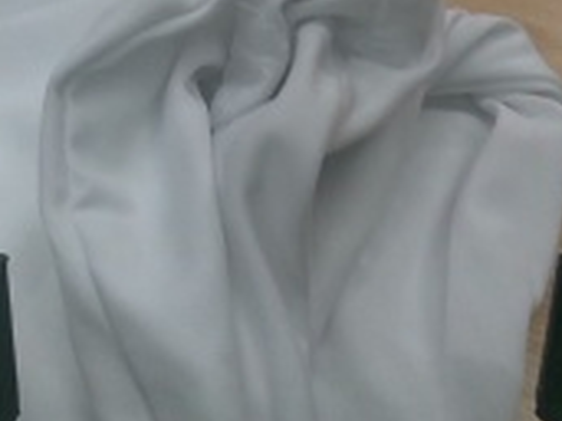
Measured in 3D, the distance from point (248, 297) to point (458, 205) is 0.062 m.
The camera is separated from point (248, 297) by 0.101 m.
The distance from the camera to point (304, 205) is 0.110 m.
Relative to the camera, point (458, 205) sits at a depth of 0.147 m.
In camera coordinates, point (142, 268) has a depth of 0.100 m.
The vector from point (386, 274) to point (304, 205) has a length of 0.034 m.
